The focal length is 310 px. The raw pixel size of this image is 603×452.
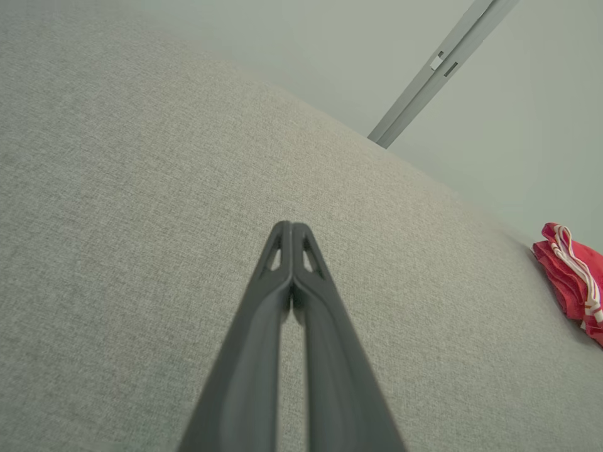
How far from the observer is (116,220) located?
171 mm

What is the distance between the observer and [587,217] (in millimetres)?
979

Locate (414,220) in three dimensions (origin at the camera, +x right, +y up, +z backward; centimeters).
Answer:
(12.7, 0.6, -35.6)

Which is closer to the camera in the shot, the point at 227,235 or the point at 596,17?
the point at 227,235

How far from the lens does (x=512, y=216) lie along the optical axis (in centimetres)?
98.7

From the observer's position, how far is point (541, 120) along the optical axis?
814 millimetres

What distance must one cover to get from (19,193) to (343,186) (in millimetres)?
257

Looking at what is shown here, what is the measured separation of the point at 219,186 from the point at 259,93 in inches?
7.19

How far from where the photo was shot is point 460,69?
74.6cm

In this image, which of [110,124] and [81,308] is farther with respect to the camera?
[110,124]

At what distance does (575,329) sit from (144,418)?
1.656 feet

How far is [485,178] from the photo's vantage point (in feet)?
3.012

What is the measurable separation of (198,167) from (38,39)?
174 millimetres

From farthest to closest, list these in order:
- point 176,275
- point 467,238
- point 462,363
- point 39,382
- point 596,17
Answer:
point 596,17, point 467,238, point 462,363, point 176,275, point 39,382

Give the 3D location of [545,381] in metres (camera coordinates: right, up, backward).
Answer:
(0.228, -0.145, -0.284)

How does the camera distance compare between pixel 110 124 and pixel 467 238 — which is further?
pixel 467 238

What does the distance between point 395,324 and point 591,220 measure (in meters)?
1.131

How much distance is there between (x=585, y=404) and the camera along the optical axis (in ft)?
0.979

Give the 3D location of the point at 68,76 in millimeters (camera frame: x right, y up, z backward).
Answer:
(-177, 115, -222)

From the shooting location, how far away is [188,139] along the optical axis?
24.4 centimetres

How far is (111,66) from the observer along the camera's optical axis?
0.257 meters

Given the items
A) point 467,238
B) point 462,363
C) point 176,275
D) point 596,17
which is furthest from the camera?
point 596,17

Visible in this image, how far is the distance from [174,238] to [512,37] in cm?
86.7
